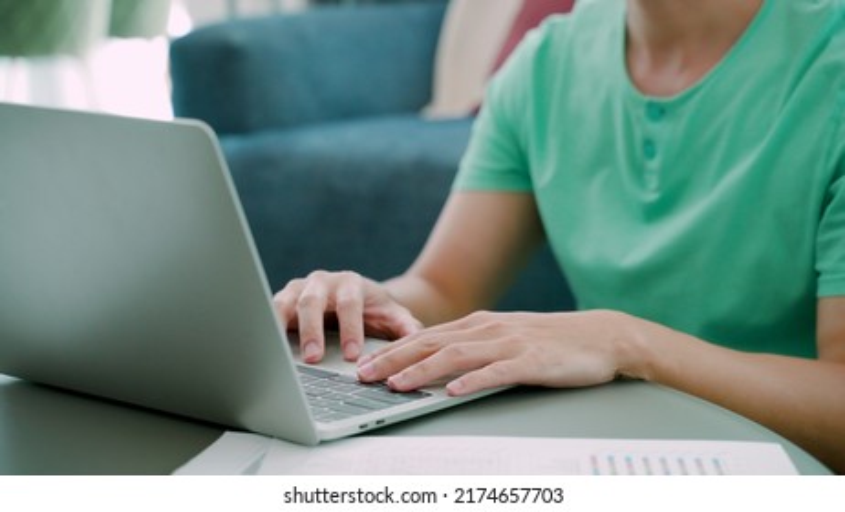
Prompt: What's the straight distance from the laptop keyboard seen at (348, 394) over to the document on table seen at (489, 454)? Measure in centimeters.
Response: roughly 10.7 centimeters

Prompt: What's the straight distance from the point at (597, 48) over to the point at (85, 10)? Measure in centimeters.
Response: roughly 36.8 centimeters

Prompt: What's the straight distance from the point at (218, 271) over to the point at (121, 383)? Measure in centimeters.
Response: roughly 14.0 centimeters

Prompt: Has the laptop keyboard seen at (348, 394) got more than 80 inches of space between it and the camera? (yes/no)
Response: No

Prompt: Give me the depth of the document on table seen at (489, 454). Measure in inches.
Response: Somewhere near 40.1 inches.

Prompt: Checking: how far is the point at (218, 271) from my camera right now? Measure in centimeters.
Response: Close to 99.0 centimeters.

